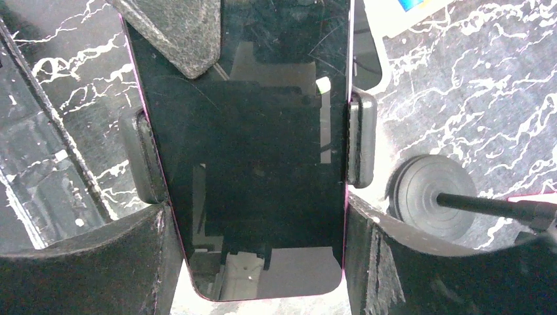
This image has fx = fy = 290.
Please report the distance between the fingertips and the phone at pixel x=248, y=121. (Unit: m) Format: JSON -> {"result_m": 0.057}
